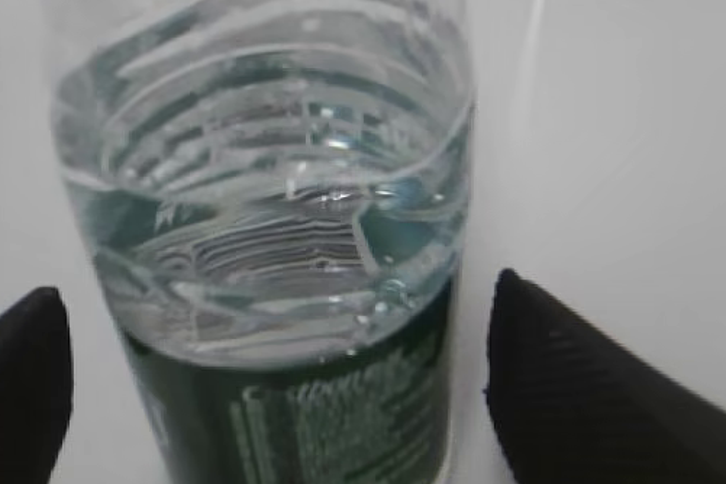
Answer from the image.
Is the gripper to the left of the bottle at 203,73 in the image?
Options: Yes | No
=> No
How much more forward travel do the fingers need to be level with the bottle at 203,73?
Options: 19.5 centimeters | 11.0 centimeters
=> 19.5 centimeters
